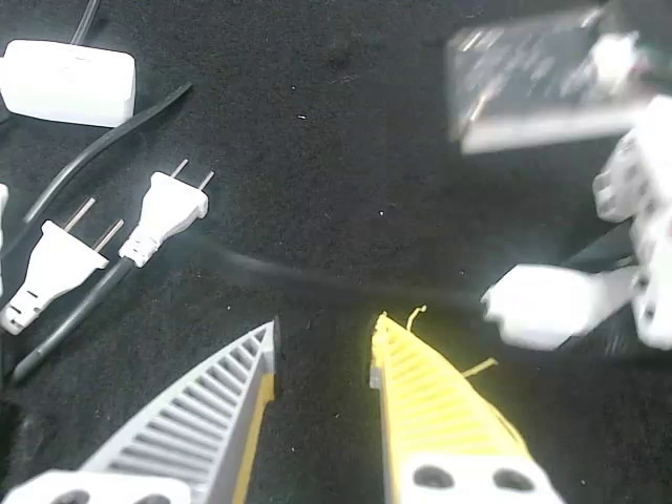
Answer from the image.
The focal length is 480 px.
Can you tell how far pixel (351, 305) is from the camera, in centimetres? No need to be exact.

20 centimetres

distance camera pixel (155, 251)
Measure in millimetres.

195 millimetres

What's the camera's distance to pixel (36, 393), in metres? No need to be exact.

0.16 metres

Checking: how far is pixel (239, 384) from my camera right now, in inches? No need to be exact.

4 inches

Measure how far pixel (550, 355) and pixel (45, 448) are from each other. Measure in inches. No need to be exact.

8 inches

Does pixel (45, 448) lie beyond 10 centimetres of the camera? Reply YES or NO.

YES

